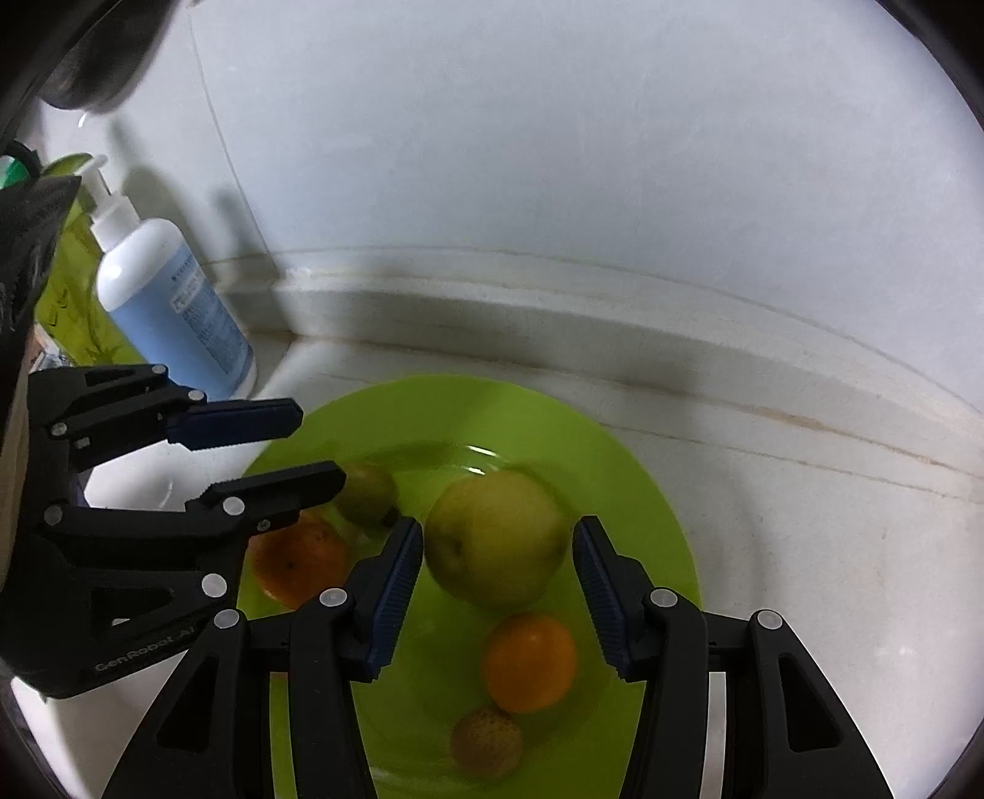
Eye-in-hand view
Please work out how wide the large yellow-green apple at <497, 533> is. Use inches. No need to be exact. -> Around 2 inches, I'd say.
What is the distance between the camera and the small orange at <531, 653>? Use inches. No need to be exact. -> Somewhere near 4 inches.
